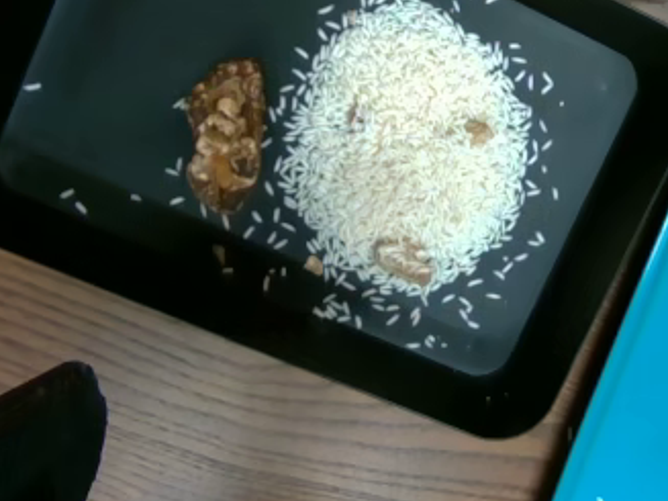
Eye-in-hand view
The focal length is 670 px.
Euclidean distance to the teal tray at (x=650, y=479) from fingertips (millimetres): 289
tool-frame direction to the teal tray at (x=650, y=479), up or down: down
